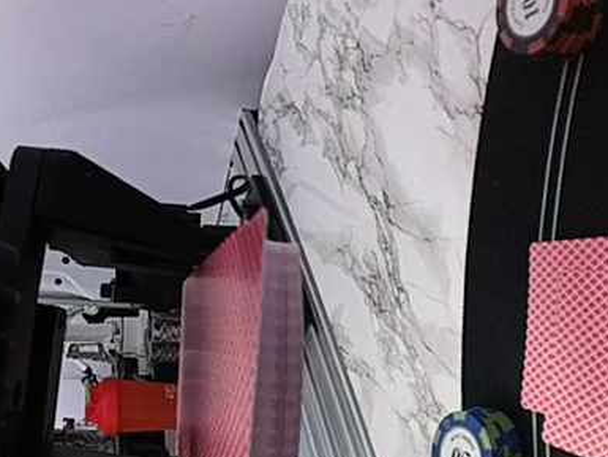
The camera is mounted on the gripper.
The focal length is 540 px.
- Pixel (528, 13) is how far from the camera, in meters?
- 0.178 m
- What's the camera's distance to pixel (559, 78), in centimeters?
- 18.6 cm
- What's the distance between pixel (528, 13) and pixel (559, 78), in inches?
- 1.1 in
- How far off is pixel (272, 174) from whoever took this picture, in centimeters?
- 51.6 cm
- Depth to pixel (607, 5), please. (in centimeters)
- 16.2 cm
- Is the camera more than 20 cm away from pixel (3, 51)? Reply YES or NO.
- YES
